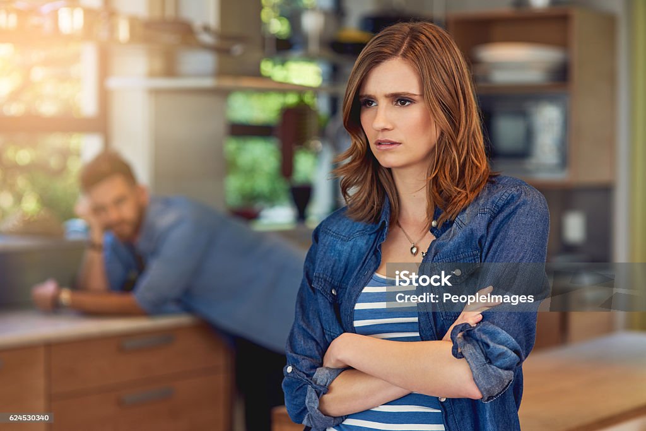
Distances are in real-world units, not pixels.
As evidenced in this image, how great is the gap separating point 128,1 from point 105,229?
1238 mm

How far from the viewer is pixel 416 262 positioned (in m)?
2.59

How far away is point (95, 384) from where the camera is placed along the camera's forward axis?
538cm

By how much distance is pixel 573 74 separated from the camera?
7.71 m

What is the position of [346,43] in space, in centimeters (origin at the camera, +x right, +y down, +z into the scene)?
(10, -74, 741)

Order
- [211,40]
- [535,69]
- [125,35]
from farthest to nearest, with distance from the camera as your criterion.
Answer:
[535,69]
[211,40]
[125,35]

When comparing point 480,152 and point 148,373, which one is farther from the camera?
point 148,373

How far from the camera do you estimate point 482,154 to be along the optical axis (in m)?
2.57

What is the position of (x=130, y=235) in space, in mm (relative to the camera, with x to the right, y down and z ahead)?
(-658, 67, 5880)

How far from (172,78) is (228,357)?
111cm

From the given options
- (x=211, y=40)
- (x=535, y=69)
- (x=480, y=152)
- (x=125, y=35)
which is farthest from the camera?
(x=535, y=69)

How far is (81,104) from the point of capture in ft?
22.9

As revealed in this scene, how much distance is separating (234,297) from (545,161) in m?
2.52

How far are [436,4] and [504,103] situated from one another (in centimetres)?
100

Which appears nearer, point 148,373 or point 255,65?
point 148,373

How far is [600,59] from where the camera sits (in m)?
8.01

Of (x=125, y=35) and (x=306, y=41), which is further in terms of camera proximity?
(x=306, y=41)

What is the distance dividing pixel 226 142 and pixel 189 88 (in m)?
0.91

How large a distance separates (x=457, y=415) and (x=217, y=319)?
3.36 metres

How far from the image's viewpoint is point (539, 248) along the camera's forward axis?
94.3 inches

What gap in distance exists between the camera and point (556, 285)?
2545 millimetres

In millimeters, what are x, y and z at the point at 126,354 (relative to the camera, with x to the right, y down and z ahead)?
(-630, 447, 5504)

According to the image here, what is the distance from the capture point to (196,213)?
5.74m
